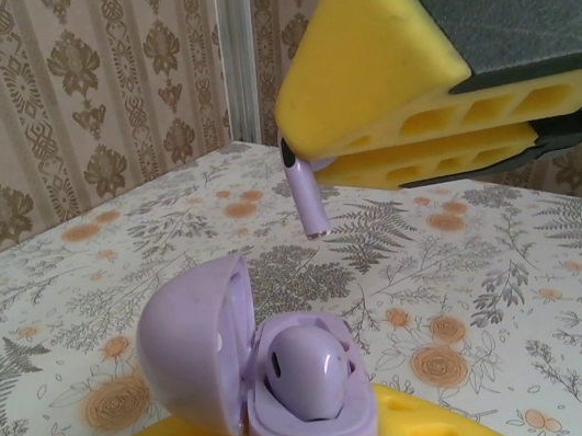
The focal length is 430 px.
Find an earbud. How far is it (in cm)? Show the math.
Location: (307, 359)
Endpoints: (307, 325), (307, 421)
Span in pixels = 421 − 325 = 96 px
Real span ≈ 1.4 cm
Distance from the camera = focal length × real span ÷ span in pixels = 430 × 1.4 ÷ 96 = 6.3 cm
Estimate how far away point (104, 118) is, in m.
0.562
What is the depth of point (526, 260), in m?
0.406
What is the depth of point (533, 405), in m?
0.269
